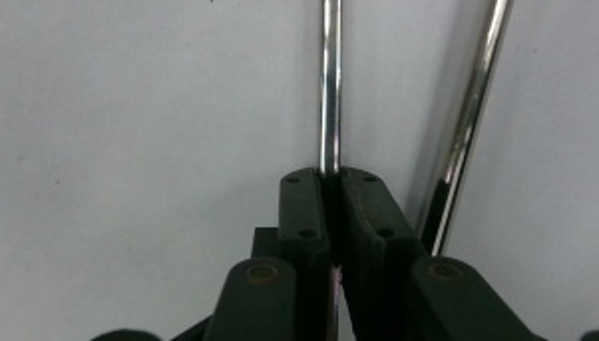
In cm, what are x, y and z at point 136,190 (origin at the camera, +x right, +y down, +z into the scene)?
(-4.1, 0.5, 10.8)

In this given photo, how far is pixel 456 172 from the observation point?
108mm

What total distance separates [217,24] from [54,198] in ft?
0.196

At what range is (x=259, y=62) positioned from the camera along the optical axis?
0.339 feet

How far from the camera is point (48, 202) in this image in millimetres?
108

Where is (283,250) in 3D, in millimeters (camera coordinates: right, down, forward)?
(-3, 13, 73)

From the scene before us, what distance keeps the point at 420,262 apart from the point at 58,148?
8.9cm

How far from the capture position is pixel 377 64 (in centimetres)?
10.4

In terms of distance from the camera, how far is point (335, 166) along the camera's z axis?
0.107 metres

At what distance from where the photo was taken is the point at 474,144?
0.353 feet

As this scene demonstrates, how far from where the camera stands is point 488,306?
61 mm

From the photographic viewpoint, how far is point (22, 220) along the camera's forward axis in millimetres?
109

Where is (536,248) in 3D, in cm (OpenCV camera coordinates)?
(6.2, 2.0, 11.3)

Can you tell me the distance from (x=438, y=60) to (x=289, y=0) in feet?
0.125

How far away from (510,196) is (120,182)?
9.9 centimetres

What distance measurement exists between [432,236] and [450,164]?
1.9cm

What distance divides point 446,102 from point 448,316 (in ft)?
0.200

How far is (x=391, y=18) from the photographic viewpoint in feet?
0.335
